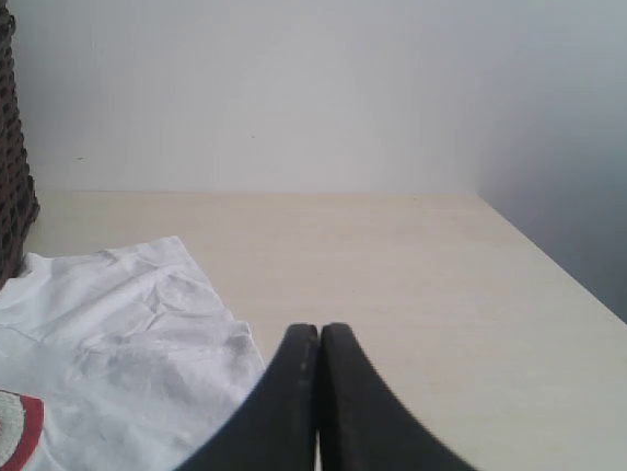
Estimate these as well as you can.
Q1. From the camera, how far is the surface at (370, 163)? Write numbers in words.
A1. Seventy-one centimetres

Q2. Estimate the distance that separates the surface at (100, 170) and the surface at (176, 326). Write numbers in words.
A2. Thirty-one centimetres

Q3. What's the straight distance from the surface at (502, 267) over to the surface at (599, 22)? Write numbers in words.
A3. Thirty-three centimetres

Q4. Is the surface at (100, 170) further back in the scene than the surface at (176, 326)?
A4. Yes

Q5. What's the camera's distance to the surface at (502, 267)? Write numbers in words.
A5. Fifty-nine centimetres

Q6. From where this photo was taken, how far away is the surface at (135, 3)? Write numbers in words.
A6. Fifty-eight centimetres

